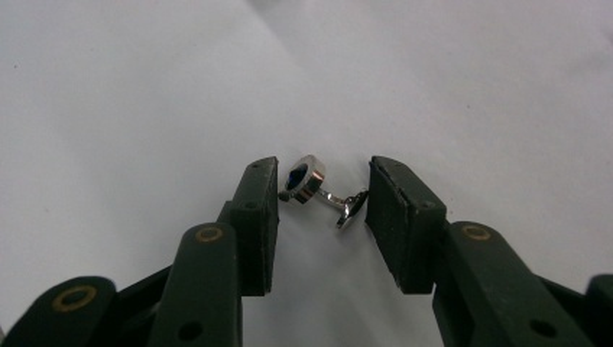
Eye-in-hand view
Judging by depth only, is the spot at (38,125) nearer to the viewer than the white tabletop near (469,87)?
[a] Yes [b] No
[b]
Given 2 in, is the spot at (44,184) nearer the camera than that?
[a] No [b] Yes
[a]
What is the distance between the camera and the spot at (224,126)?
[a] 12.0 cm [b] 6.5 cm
[a]
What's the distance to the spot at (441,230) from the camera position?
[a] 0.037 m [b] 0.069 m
[b]
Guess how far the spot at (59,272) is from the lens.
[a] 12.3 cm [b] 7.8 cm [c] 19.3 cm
[a]
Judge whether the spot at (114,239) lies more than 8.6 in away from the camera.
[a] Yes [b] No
[b]
